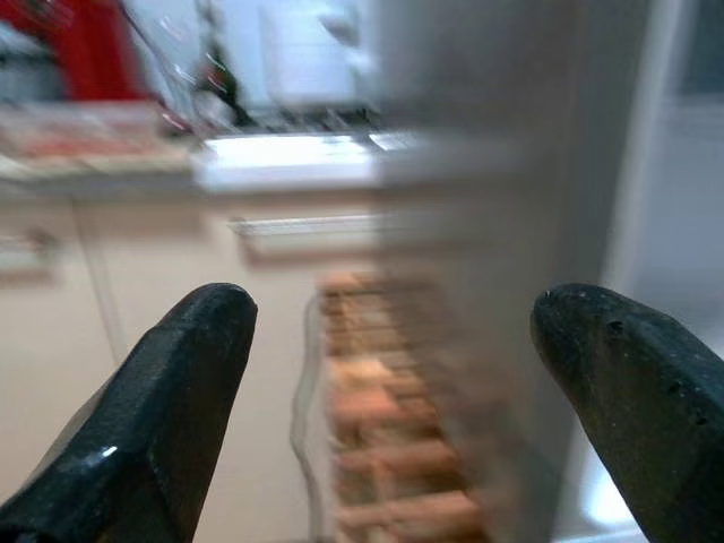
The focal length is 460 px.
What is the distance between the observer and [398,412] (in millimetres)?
363

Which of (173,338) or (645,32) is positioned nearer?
(173,338)

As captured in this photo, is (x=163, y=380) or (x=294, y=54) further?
(x=294, y=54)

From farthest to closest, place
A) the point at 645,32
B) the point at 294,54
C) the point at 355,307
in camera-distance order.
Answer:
the point at 294,54
the point at 355,307
the point at 645,32

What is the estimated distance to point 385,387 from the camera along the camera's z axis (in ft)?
1.281

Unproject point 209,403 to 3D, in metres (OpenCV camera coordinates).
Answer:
(-0.025, 0.022, 0.075)

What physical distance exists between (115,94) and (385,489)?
86.2 centimetres

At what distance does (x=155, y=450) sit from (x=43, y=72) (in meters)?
1.099

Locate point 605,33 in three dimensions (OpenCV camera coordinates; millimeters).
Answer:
(72, -68, 132)

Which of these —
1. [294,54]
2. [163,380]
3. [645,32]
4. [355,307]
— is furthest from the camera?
[294,54]

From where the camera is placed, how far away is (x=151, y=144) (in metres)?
0.568

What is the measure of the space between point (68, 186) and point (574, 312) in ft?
1.978

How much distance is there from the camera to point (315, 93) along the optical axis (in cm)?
83.5

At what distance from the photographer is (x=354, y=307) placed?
0.542 meters

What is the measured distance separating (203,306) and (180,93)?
996 mm

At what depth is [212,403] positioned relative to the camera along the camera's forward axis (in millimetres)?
77

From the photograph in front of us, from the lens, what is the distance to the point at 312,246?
0.602 meters

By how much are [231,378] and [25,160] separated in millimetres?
572

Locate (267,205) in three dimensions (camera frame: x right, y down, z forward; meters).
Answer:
(-0.116, -0.080, 0.579)

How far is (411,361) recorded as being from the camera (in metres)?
0.416

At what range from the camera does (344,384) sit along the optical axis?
15.68 inches

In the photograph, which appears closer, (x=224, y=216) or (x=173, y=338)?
(x=173, y=338)

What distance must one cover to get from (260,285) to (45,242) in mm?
270
